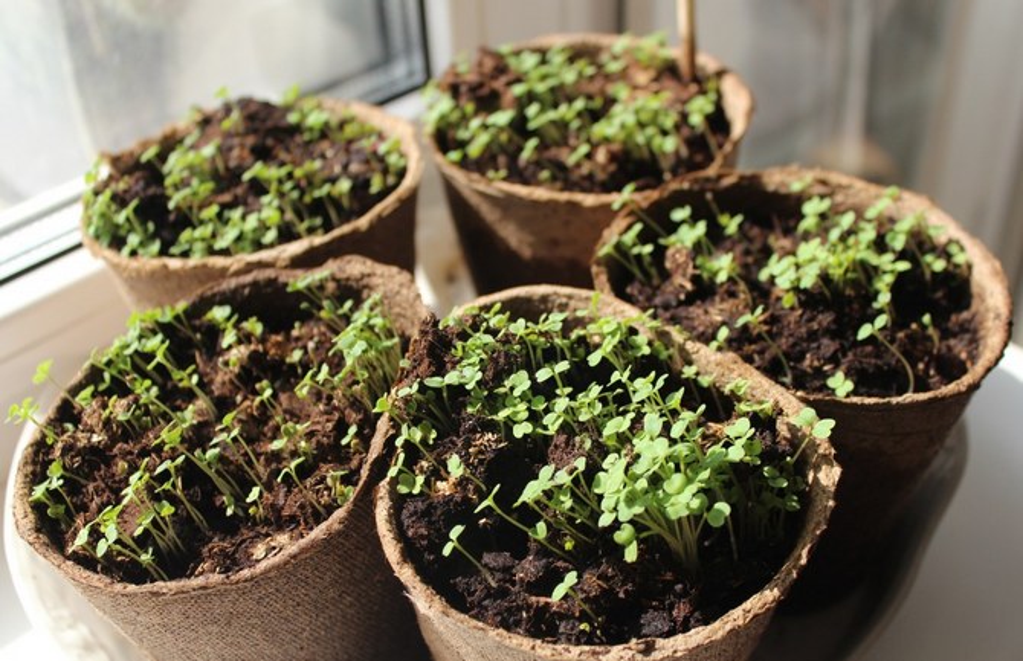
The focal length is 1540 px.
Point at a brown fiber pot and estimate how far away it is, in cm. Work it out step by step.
Location: (301, 252)
Edges: (118, 283), (417, 191)
Span in the image = sqrt((417 - 118)^2 + (283 - 191)^2) = 313 px
Physical span ≈ 6.8 cm
Depth = focal length * physical span / span in the image = 1540 * 6.8 / 313 = 33.5 cm
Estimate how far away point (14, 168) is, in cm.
37.0
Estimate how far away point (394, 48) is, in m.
0.440
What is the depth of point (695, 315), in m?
0.320
